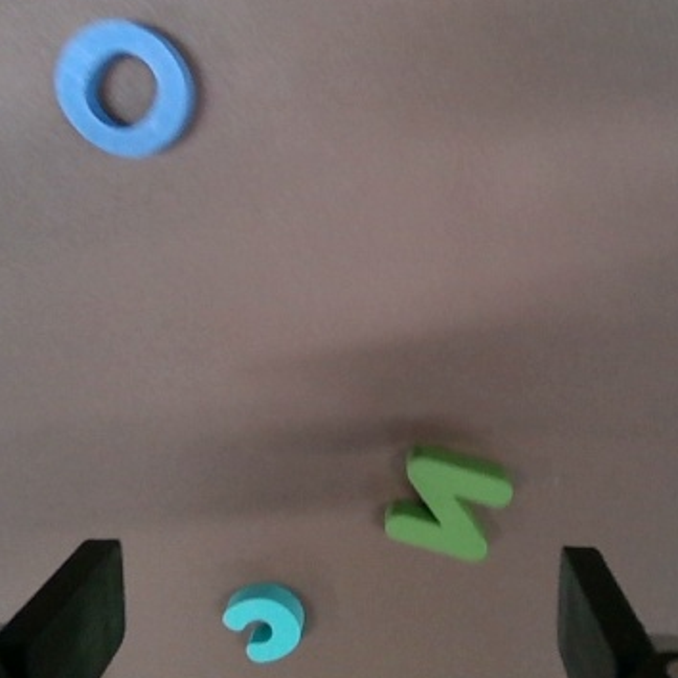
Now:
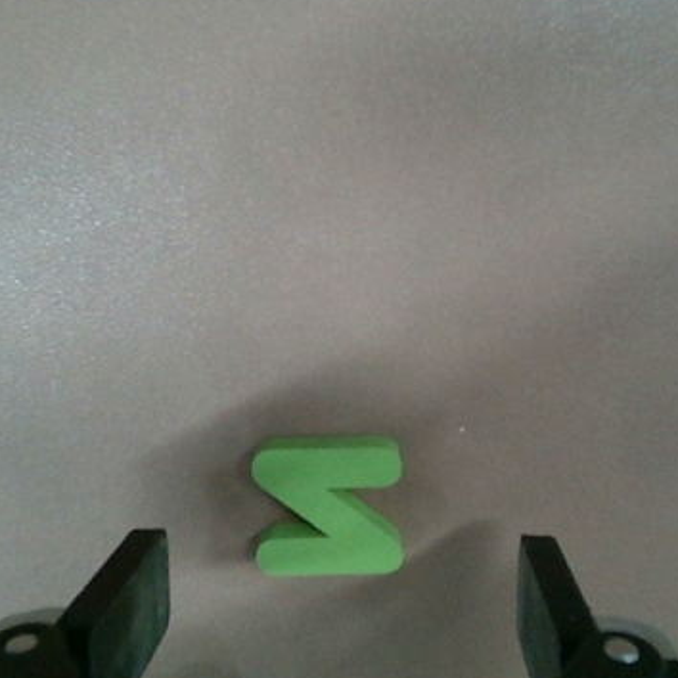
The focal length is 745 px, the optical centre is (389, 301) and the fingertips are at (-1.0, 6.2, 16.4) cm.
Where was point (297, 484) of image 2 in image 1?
[433, 485]
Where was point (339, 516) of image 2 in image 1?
[454, 515]
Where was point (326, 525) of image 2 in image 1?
[443, 518]
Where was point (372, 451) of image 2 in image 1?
[493, 480]
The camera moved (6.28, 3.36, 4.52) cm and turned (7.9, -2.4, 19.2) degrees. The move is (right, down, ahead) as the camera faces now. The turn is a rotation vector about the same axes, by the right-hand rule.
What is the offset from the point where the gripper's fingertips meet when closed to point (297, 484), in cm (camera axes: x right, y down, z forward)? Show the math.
Same point in image 1: (433, 485)
Lens distortion: small
With the camera's turn undone = (433, 485) rotated by (-7.9, 2.4, -19.2) degrees = (545, 566)
Disparity in x = 545 - 297 = 248 px
Pixels from centre = 545 - 389 = 156 px
Depth = (focal length × move right - pixels from centre × move ahead) / disparity = (745 × 6.28 - 156 × 4.52) / 248 = (4678.6 - 705.12) / 248 = 3973.48 / 248 = 16.0 cm
Right of the camera = (x - centre x) × depth / focal length = (297 - 389) × 16.0 / 745 = -2.0 cm
Down from the camera = (y - centre y) × depth / focal length = (484 - 301) × 16.0 / 745 = 3.9 cm
From the fingertips = (right, down, depth) - fingertips = (-2.0, 3.9, 16.0) - (-1.0, 6.2, 16.4) = (-1.0, -2.3, -0.4) cm
Is that point where the fingertips would close? no
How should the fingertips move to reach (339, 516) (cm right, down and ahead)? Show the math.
Same point in image 1: (454, 515)
Lens distortion: small
With the camera's turn undone = (454, 515) rotated by (-7.9, 2.4, -19.2) degrees = (577, 590)
Disparity in x = 577 - 339 = 238 px
Pixels from centre = 577 - 389 = 188 px
Depth = (focal length × move right - pixels from centre × move ahead) / disparity = (745 × 6.28 - 188 × 4.52) / 238 = (4678.6 - 849.76) / 238 = 3828.84 / 238 = 16.1 cm
Right of the camera = (x - centre x) × depth / focal length = (339 - 389) × 16.1 / 745 = -1.1 cm
Down from the camera = (y - centre y) × depth / focal length = (516 - 301) × 16.1 / 745 = 4.6 cm
From the fingertips = (right, down, depth) - fingertips = (-1.1, 4.6, 16.1) - (-1.0, 6.2, 16.4) = (-0.1, -1.6, -0.3) cm
Is that point where the fingertips would close? maybe
